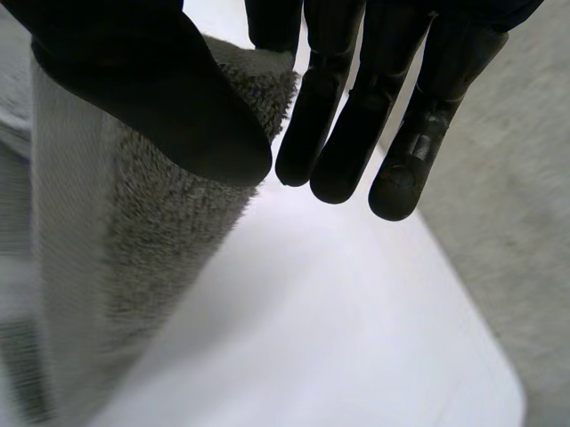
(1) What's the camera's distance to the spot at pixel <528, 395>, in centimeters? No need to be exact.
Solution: About 60 centimeters.
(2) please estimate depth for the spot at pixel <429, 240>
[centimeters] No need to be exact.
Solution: About 63 centimeters.
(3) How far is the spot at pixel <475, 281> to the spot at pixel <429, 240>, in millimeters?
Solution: About 105 millimeters.
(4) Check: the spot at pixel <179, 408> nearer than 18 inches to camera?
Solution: Yes.
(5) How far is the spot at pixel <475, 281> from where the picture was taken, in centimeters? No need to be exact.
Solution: About 62 centimeters.
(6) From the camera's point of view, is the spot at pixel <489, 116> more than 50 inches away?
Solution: No.
